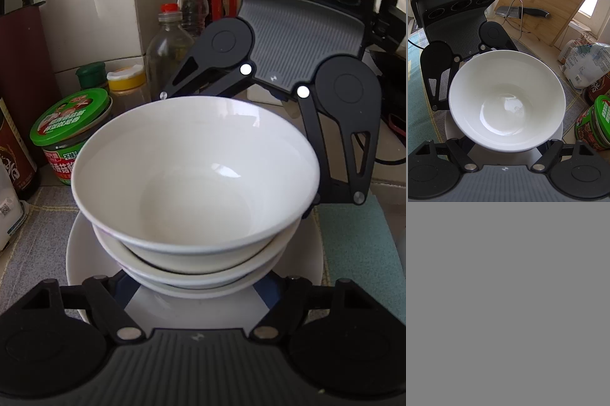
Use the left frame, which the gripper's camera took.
farther target (the green-lidded jar located at (72, 137), the white plate located at (81, 268)): The green-lidded jar
estimated depth of the teal cloth located at (362, 249): 188 millimeters
far object the point at (75, 173) vs the point at (330, 267): The point at (330, 267)
camera proximity the point at (66, 324) vs the point at (210, 62): The point at (66, 324)
farthest of the point at (165, 28) and the point at (239, 62): The point at (165, 28)
distance from camera to the point at (122, 183): 122 millimeters
real distance the point at (66, 324) to the green-lidded jar located at (72, 137): 198 millimeters
